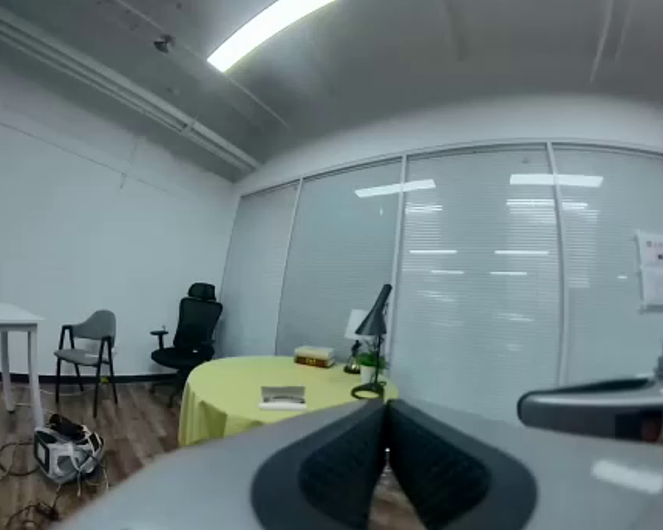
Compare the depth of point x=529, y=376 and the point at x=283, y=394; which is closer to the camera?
The point at x=283, y=394
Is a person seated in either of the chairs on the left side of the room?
No, nobody is.
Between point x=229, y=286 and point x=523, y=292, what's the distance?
2.82 m
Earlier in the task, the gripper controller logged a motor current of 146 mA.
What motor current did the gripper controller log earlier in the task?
The gripper controller logged a motor current of 146 mA.
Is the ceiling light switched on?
Yes, the ceiling light is switched on.
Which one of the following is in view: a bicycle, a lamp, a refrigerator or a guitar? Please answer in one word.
Lamp
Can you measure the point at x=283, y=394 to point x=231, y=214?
2.78 m
